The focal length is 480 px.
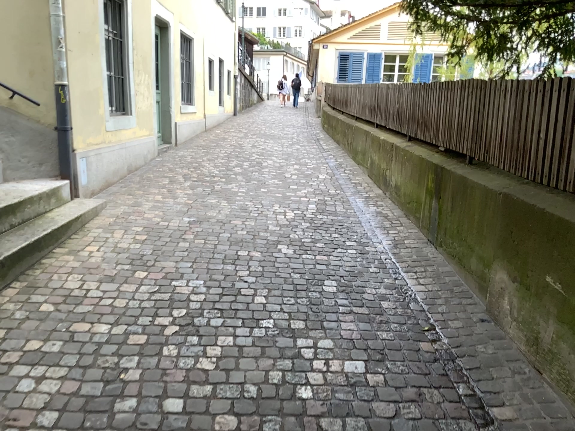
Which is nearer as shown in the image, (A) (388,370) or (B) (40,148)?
(A) (388,370)

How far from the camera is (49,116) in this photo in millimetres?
4641

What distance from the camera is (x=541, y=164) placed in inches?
106

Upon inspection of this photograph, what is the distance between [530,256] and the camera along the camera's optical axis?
251 centimetres

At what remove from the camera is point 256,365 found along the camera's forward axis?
7.77ft

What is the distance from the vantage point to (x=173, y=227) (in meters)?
4.29

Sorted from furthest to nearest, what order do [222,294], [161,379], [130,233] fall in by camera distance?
[130,233] > [222,294] > [161,379]

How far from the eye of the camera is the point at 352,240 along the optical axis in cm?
429

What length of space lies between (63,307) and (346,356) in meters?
1.65

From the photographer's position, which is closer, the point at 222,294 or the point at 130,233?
the point at 222,294

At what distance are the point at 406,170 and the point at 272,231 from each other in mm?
1629

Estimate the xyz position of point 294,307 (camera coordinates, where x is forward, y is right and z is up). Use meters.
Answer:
(2.98, 0.07, -0.57)

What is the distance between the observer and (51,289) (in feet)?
9.80

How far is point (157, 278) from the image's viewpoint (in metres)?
3.25

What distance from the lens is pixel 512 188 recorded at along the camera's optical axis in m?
2.74

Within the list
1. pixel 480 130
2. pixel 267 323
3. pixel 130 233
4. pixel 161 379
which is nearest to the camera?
pixel 161 379

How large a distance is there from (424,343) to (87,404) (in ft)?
5.74

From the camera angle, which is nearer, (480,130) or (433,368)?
(433,368)

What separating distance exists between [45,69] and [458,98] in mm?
3771

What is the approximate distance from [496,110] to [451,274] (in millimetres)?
1217

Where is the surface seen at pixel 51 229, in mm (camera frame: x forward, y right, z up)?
(3666, -1777, -102)

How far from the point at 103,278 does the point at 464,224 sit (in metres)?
2.57

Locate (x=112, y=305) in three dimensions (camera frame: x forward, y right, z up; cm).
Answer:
(285, -102, -54)
